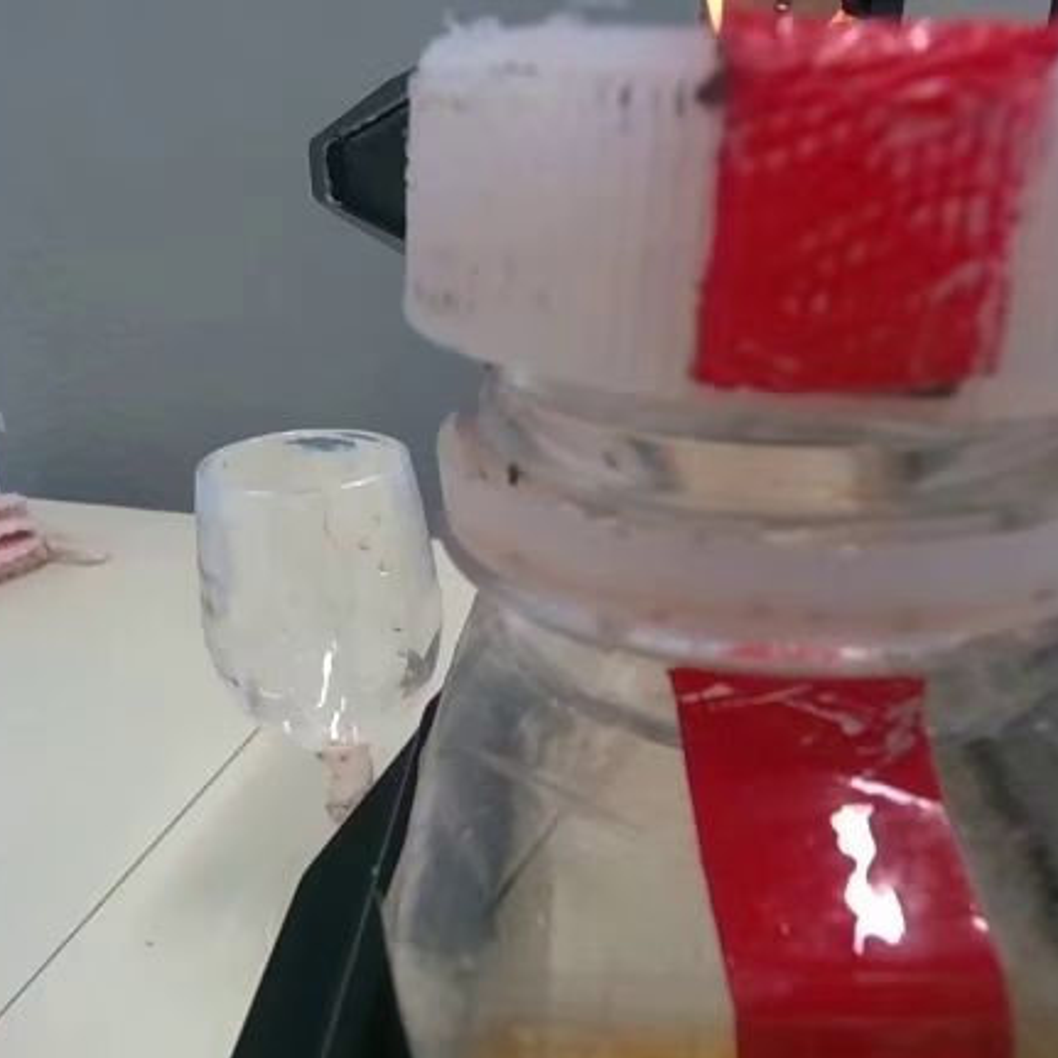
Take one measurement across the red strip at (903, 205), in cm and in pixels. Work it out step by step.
True size ≈ 1.8 cm
Edges: (718, 191), (1014, 214)
Size in the image = sqrt((1014 - 718)^2 + (214 - 191)^2) = 297 px
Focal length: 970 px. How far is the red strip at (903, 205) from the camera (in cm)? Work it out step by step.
Depth = focal length * true size / size in the image = 970 * 1.8 / 297 = 5.9 cm
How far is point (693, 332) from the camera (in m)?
0.064
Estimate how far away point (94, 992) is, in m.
0.312
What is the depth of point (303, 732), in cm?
28.2
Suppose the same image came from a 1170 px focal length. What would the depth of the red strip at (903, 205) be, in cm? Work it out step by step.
Depth = focal length * true size / size in the image = 1170 * 1.8 / 297 = 7.1 cm
